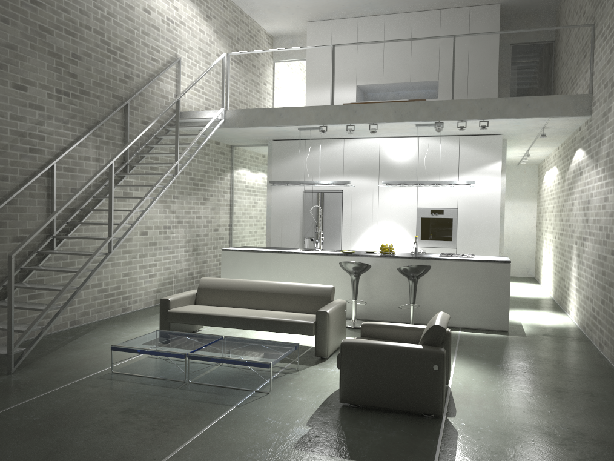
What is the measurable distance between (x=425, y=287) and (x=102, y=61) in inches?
219

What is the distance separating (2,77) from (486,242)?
24.6ft

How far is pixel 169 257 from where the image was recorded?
30.4 feet

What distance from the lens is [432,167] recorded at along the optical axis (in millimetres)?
9502

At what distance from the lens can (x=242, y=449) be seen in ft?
11.7

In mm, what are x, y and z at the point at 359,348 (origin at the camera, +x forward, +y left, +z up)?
(4318, -421, -949)

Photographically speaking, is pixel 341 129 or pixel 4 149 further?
pixel 341 129

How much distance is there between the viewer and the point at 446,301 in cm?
763

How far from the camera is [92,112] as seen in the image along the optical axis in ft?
24.1

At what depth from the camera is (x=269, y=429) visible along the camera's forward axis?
154 inches

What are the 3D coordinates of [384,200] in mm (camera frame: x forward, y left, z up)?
(9774, -1417, 541)

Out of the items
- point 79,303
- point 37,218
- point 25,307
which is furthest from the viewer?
point 79,303

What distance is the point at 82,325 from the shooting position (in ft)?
23.8

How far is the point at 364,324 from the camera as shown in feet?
16.8

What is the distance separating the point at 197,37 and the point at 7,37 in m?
4.38

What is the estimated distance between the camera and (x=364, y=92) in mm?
12804

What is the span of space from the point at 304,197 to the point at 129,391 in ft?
20.0

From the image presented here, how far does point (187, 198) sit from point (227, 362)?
5495 millimetres

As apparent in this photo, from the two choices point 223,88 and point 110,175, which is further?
point 223,88

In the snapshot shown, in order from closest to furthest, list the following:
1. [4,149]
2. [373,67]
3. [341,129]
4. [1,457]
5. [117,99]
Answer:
[1,457]
[4,149]
[117,99]
[341,129]
[373,67]

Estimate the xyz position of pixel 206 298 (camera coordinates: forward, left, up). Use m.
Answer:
(6.85, 1.28, -0.87)

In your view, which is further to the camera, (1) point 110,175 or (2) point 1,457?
(1) point 110,175

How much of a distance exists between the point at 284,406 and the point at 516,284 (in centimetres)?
987
